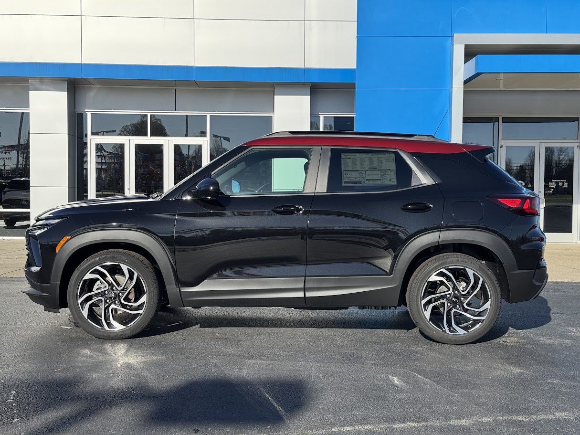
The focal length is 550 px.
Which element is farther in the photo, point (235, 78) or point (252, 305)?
point (235, 78)

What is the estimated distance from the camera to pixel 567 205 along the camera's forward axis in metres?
14.2

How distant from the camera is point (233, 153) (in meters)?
4.89

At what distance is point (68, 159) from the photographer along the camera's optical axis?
1305 cm

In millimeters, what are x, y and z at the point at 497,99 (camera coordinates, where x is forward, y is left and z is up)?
(13719, -5143, 2920)

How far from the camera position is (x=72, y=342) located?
487 cm

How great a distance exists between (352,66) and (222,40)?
9.91 ft

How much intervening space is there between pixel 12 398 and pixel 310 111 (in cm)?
1082

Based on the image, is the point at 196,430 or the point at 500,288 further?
the point at 500,288

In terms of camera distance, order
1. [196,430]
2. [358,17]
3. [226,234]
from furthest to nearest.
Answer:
[358,17], [226,234], [196,430]

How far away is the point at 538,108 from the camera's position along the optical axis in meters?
13.8

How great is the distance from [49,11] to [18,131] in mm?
2990

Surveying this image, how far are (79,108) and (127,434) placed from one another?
38.8 ft

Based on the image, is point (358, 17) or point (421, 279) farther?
point (358, 17)

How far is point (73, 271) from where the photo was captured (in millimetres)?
4930

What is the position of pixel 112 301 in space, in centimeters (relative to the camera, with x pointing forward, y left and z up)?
(479, 154, -72)

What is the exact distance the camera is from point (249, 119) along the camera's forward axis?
13555 mm

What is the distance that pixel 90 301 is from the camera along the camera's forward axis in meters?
4.79

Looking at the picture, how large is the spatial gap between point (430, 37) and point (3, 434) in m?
11.5

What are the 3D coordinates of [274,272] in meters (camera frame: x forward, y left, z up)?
(4.65, 0.13, -0.46)

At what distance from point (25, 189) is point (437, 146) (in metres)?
11.7

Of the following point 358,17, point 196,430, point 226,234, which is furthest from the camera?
point 358,17

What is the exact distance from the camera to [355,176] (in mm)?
4824
